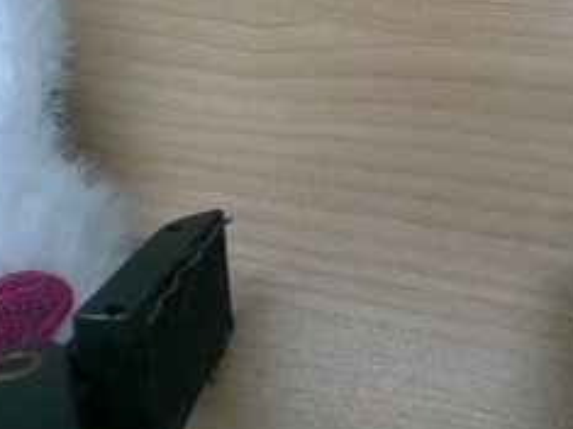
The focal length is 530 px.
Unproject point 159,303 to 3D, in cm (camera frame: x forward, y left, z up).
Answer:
(7.0, 1.6, -1.1)

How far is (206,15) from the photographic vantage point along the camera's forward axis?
0.499ft

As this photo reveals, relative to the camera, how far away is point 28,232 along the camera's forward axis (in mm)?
99

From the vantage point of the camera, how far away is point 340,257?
0.371 ft

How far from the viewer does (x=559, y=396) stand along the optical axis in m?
0.094

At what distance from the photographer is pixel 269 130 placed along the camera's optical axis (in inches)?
5.15

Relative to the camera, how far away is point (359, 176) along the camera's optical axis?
0.122 metres

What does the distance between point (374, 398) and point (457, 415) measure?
0.052 feet

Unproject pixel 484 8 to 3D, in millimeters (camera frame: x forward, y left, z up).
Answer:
(142, -56, 58)

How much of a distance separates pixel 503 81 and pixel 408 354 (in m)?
0.075

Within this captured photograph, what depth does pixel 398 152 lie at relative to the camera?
123mm

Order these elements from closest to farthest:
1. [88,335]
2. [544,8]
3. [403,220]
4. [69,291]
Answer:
[88,335]
[69,291]
[403,220]
[544,8]

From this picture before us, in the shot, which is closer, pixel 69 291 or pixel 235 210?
pixel 69 291

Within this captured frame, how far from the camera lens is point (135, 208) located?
125 millimetres

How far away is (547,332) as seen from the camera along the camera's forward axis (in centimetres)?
10.0

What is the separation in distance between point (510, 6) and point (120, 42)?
4.27 inches

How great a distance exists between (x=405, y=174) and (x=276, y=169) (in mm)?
30

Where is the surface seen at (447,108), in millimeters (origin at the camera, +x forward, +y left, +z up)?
(128, -40, 26)

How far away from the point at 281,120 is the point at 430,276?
2.08 inches

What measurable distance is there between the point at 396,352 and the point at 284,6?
0.101 meters

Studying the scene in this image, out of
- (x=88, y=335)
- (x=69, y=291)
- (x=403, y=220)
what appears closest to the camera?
(x=88, y=335)

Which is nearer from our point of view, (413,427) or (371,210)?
(413,427)

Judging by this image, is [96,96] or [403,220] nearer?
[403,220]
